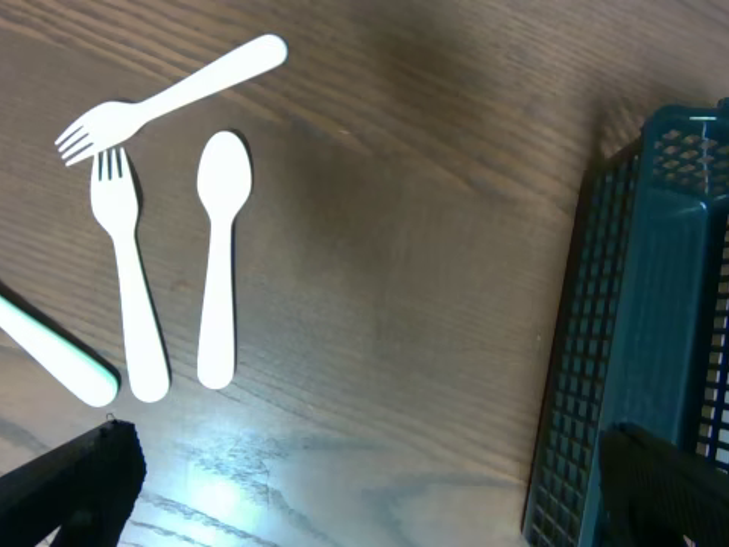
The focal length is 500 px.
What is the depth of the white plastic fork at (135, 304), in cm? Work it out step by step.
True span ≈ 16.1 cm
Opposite edges: (103, 152), (156, 400)
Span in the image = √((156 - 103)² + (400 - 152)²) = 254 px
Distance = focal length · true span / span in the image = 500 · 16.1 / 254 = 31.7 cm
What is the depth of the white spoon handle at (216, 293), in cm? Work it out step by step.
True span ≈ 10.6 cm
Opposite edges: (216, 222), (216, 388)
Span in the image = 388 - 222 = 166 px
Distance = focal length · true span / span in the image = 500 · 10.6 / 166 = 31.9 cm
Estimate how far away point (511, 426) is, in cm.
33.4
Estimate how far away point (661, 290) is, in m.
0.352
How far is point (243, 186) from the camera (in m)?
0.322
